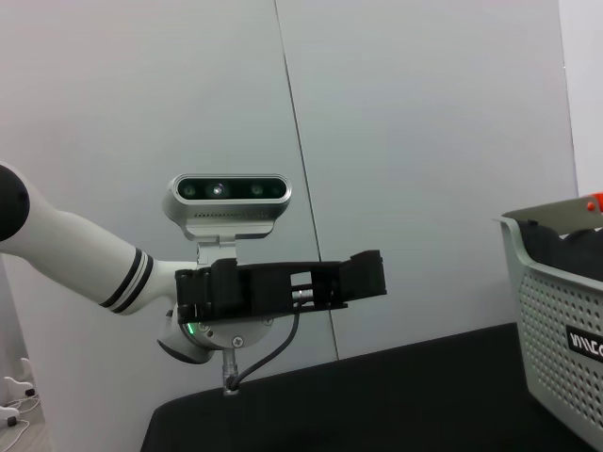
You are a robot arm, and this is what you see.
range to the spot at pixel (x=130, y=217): 30.0 in
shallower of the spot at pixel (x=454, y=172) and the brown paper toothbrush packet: not visible
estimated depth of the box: 20.7 in
